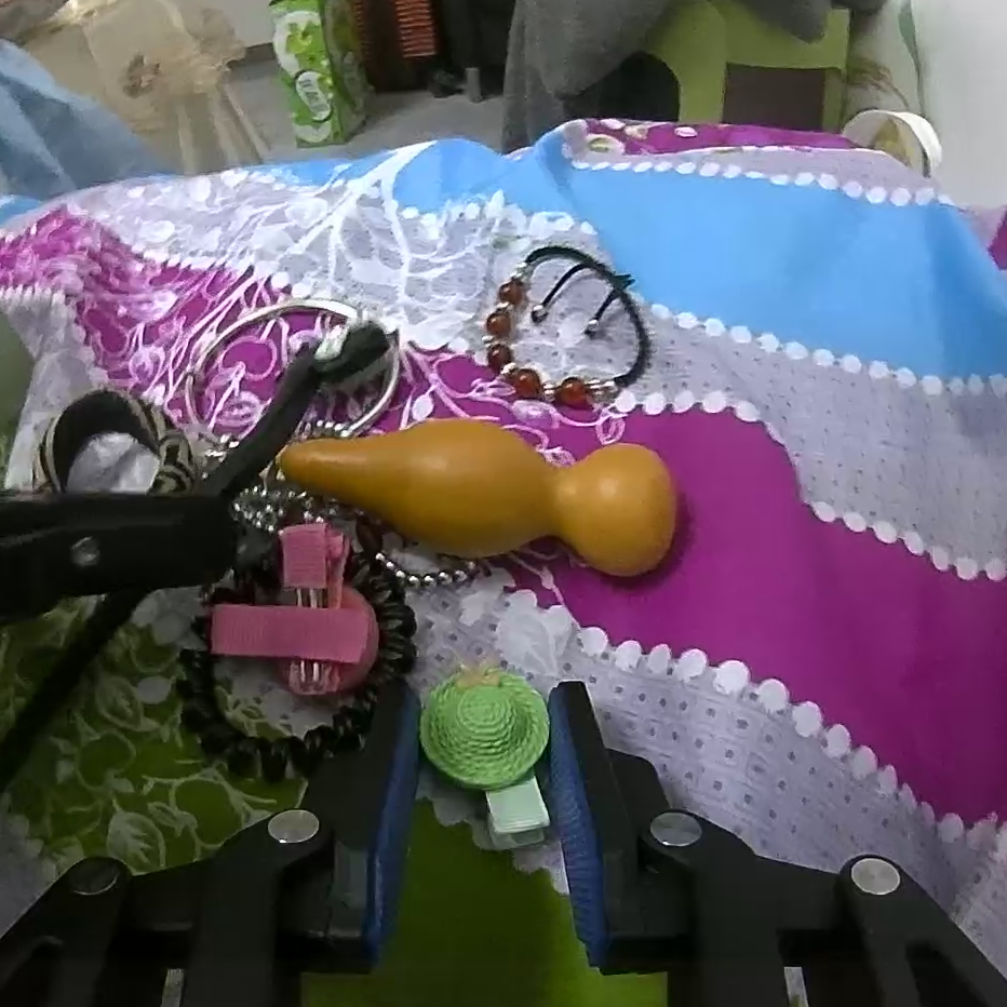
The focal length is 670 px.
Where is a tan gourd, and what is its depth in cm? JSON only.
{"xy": [460, 485], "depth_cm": 13.5}
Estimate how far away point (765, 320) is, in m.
0.18
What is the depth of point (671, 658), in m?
0.13
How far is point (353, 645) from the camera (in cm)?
12.9
